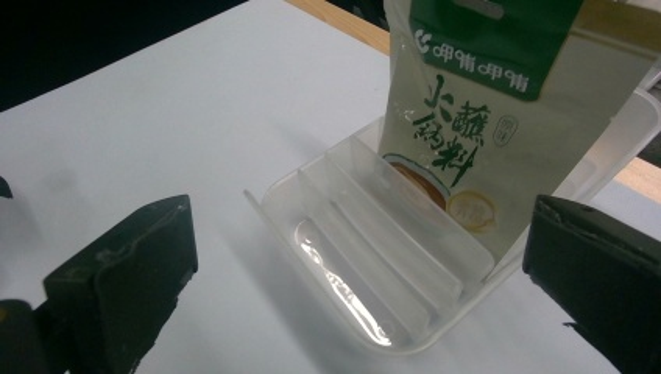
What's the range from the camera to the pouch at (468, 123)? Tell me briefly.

Somewhere near 18.0 centimetres.

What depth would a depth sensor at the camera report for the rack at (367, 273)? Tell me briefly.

Around 25.3 centimetres.

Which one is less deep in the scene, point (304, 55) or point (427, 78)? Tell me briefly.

Going with point (427, 78).

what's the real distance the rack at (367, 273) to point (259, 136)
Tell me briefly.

18.0 centimetres or so.

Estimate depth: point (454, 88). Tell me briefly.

It's about 17.4 centimetres away.

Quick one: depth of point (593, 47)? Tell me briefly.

I'd say 11.6 centimetres.

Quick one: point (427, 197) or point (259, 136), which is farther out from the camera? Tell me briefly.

point (259, 136)

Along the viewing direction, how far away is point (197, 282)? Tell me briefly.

26.0 centimetres or so.

